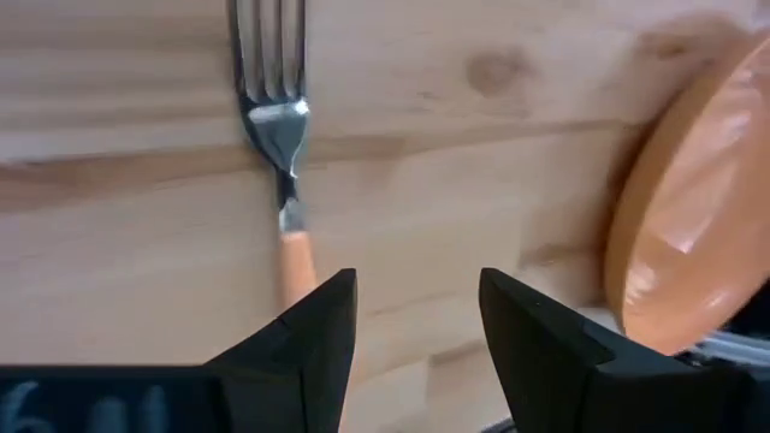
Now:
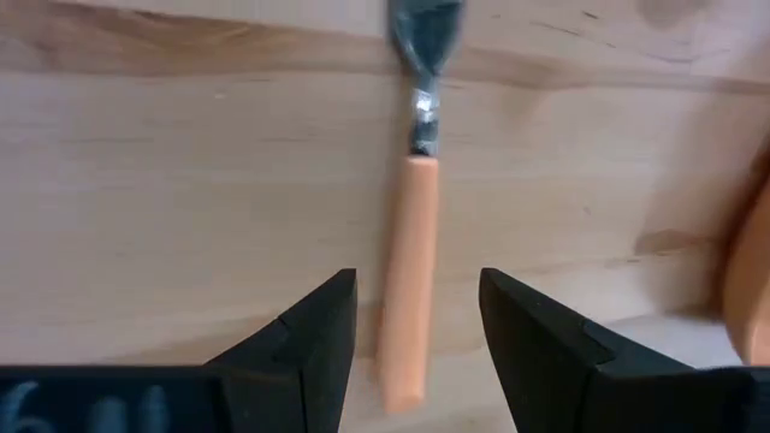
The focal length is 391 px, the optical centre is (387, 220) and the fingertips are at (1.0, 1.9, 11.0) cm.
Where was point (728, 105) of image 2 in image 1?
[570, 141]
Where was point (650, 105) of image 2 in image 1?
[499, 153]
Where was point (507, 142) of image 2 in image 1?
[373, 203]
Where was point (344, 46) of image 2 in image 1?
[206, 157]
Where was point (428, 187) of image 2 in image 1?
[305, 253]
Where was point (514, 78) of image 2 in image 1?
[369, 153]
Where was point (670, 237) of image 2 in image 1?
[550, 249]
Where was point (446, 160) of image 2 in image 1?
[320, 226]
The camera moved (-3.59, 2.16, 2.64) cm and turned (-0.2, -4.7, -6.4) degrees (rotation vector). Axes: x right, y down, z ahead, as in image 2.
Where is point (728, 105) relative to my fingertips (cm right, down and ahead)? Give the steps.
Match in image 1: (570, 141)
Lens distortion: small
Corrected for the turn = (570, 141) rotated by (0.2, 4.7, 6.4) degrees = (619, 160)
Parallax in x = 619 - 728 = -109 px
Pixels from centre = 619 - 387 = 232 px
Depth = (focal length * move right - pixels from centre * move ahead) / parallax = (391 * (-3.59) - 232 * 2.64) / (-109) = (-1403.69 - 612.48) / (-109) = -2016.17 / (-109) = 18.5 cm
Right of the camera: about 16.4 cm
Down from the camera: about -5.5 cm
From the fingertips = (right, down, depth) - fingertips = (16.4, -5.5, 18.5) - (1.0, 1.9, 11.0) = (15.4, -7.4, 7.5) cm
Would closing now pinch that exact spot? no
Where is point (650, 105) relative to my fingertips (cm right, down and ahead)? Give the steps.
Match in image 1: (499, 153)
Lens distortion: small
Corrected for the turn = (499, 153) rotated by (0.2, 4.7, 6.4) degrees = (542, 165)
Parallax in x = 542 - 650 = -108 px
Pixels from centre = 542 - 387 = 155 px
Depth = (focal length * move right - pixels from centre * move ahead) / parallax = (391 * (-3.59) - 155 * 2.64) / (-108) = (-1403.69 - 409.2) / (-108) = -1812.89 / (-108) = 16.8 cm
Right of the camera = (x - centre x) * depth / focal length = (650 - 387) * 16.8 / 391 = 11.3 cm
Down from the camera = (y - centre y) * depth / focal length = (105 - 220) * 16.8 / 391 = -4.9 cm
From the fingertips = (right, down, depth) - fingertips = (11.3, -4.9, 16.8) - (1.0, 1.9, 11.0) = (10.3, -6.8, 5.8) cm
Would closing now pinch that exact spot? no
